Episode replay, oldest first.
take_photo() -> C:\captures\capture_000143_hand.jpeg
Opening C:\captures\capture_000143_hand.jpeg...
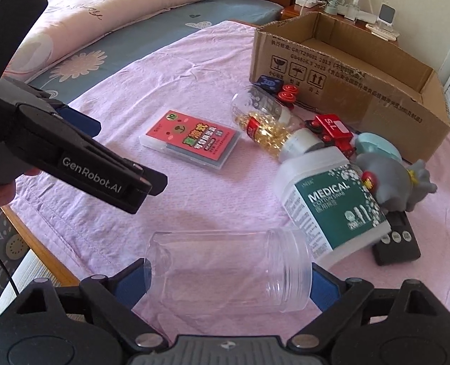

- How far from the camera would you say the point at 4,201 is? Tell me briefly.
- 126mm.
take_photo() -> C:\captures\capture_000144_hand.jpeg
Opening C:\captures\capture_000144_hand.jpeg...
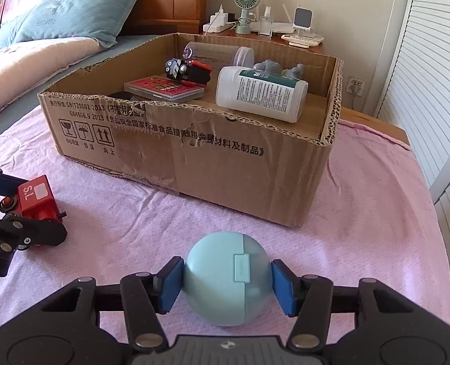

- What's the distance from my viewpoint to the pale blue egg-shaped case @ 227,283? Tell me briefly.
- 112mm or so.
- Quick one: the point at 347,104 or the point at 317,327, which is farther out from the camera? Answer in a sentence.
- It would be the point at 347,104.
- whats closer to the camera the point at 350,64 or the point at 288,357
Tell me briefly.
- Should be the point at 288,357.
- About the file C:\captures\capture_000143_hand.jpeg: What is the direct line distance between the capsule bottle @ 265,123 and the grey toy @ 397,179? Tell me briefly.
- Best guess: 125mm.
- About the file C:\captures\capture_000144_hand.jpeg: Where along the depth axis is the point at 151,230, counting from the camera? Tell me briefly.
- Roughly 184mm.
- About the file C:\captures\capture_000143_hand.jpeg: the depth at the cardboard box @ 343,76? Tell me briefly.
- Depth: 252mm.
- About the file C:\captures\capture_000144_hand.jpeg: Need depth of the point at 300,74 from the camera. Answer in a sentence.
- The camera is 289mm from the point at 300,74.
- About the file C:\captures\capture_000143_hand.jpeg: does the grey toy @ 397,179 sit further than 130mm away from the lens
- Yes
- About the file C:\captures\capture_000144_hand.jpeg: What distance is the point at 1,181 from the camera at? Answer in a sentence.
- It's about 156mm away.
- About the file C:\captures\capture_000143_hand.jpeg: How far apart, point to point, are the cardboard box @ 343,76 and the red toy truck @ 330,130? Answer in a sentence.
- I get 70mm.
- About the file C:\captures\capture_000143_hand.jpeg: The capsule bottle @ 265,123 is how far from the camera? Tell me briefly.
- Close to 233mm.
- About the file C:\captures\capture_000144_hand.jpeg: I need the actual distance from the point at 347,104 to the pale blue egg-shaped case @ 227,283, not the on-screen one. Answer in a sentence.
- That's roughly 1298mm.
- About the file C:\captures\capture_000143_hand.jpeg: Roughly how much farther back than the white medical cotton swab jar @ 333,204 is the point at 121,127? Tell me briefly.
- Just about 97mm.
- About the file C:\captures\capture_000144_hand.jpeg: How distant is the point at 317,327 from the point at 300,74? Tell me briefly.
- Close to 292mm.
